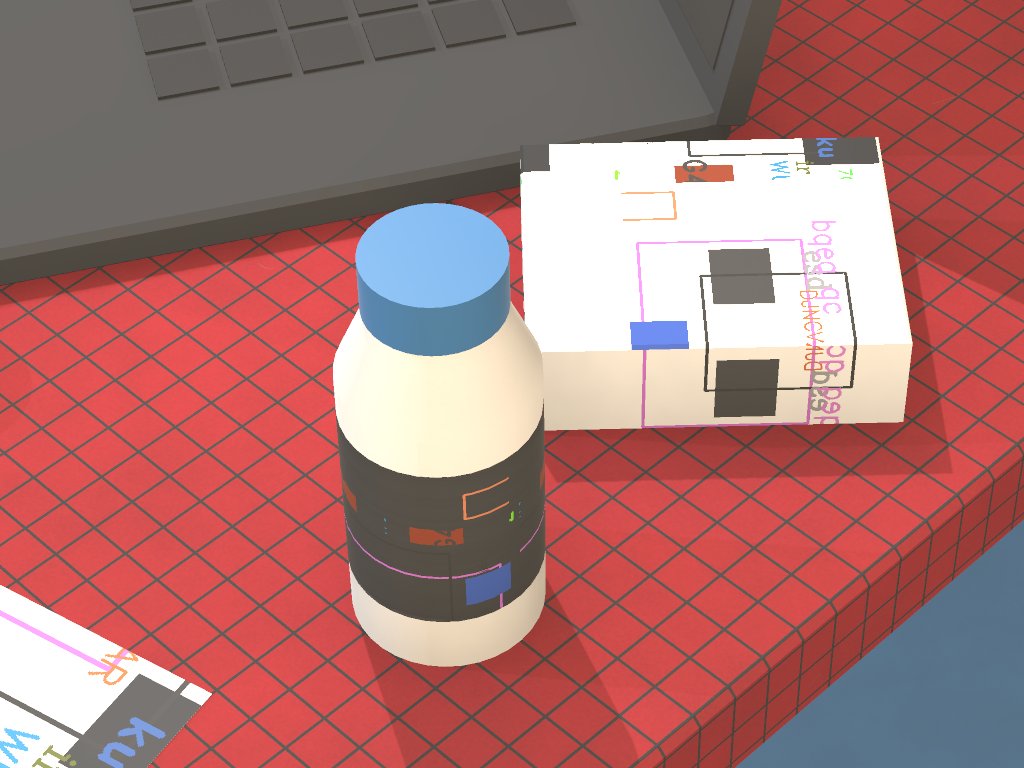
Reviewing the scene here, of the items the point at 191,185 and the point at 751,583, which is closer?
the point at 751,583

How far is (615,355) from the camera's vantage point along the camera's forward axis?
2.094 ft

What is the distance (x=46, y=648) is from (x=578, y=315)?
0.460ft

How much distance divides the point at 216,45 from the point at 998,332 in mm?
217

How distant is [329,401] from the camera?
2.179 feet

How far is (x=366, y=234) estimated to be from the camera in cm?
55.5

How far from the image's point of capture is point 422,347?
54.8cm

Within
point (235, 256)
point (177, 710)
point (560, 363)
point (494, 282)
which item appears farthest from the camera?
point (235, 256)

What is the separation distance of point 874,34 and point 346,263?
0.163m

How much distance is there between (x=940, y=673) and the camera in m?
1.690

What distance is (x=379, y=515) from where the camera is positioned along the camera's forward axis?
579 mm

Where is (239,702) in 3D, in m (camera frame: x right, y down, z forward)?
(-0.058, 0.068, 0.602)

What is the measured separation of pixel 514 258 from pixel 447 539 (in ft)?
0.444

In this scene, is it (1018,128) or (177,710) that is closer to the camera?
(177,710)

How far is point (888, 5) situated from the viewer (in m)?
0.766

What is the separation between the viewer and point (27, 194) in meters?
0.699

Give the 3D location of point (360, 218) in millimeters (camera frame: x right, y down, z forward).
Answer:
(-38, -41, 709)

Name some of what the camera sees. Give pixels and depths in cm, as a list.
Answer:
- box (713, 283): 65.1 cm
